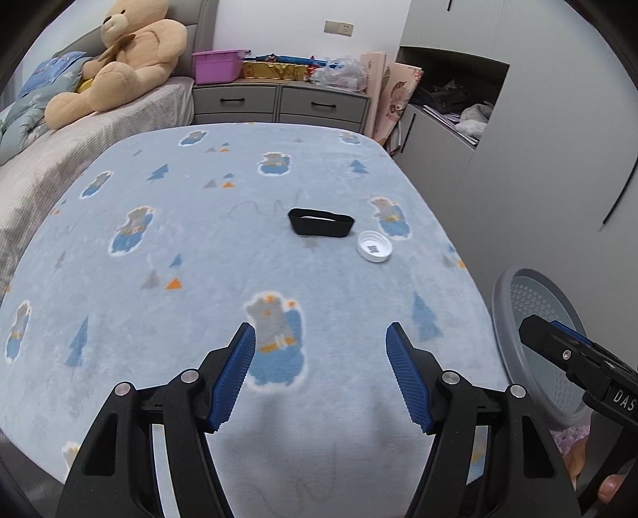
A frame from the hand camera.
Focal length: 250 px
depth of point <329, 161>
A rough figure will do.
40 cm

Find the depth of point <273, 257>. A rough figure will do.
24 cm

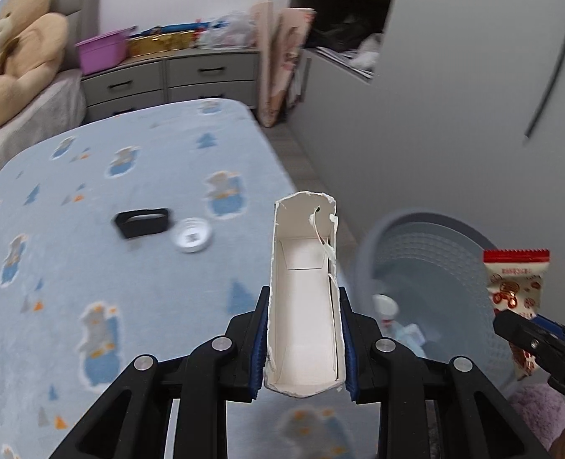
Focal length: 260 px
depth of point <129, 206>
A rough figure will do.
29 cm

Find the depth of point <284, 353>. A rough figure will do.
8 cm

